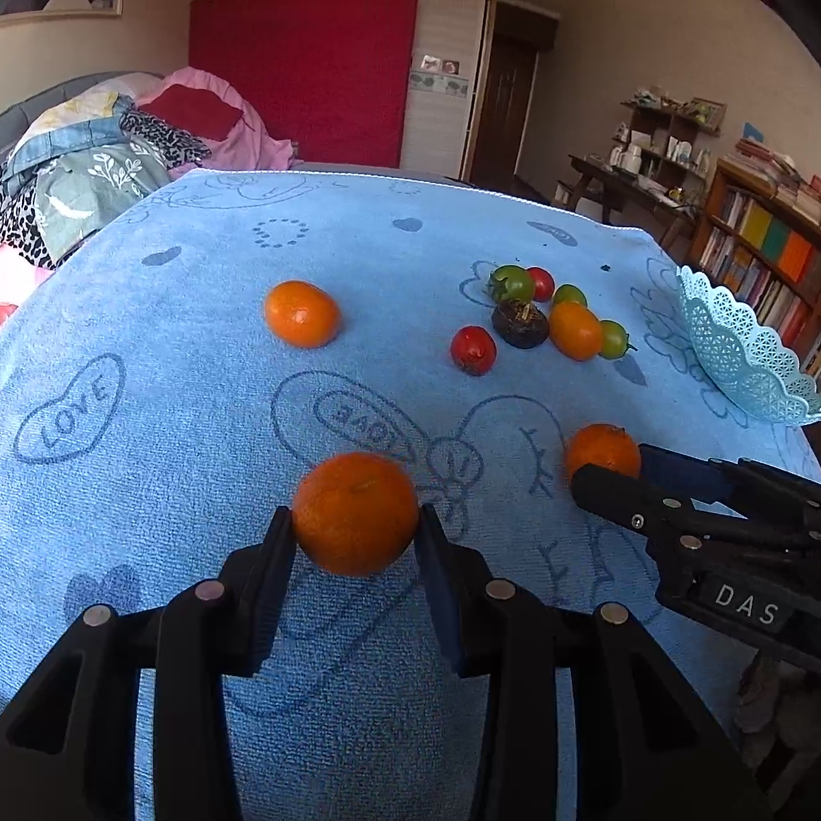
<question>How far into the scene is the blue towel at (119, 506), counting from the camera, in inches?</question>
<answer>5.3 inches</answer>
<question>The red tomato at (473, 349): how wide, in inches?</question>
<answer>1.1 inches</answer>
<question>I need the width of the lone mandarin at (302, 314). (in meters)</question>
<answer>0.043 meters</answer>
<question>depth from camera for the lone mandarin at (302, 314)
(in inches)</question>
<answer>7.6 inches</answer>
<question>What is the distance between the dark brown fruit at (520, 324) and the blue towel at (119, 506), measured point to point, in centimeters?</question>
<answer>23.7 centimeters</answer>
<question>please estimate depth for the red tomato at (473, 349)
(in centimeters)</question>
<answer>20.0 centimeters</answer>
